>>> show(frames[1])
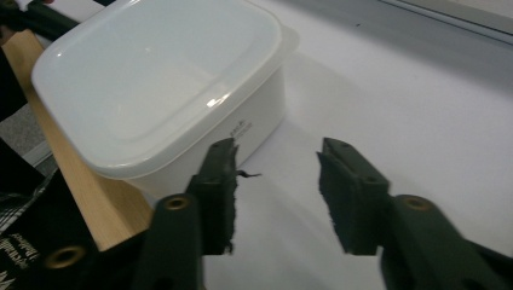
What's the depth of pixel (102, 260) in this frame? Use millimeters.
Approximately 56 mm
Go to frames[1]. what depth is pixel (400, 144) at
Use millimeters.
Approximately 155 mm
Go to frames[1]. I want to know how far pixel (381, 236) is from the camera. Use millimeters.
Approximately 70 mm
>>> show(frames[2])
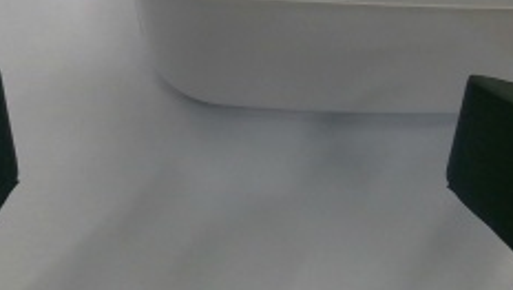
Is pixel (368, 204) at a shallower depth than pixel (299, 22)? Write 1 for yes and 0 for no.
0
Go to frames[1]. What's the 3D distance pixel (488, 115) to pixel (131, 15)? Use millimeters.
Approximately 220 mm
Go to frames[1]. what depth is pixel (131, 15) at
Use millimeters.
Approximately 157 mm
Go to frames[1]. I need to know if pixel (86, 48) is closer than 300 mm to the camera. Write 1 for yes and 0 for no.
1
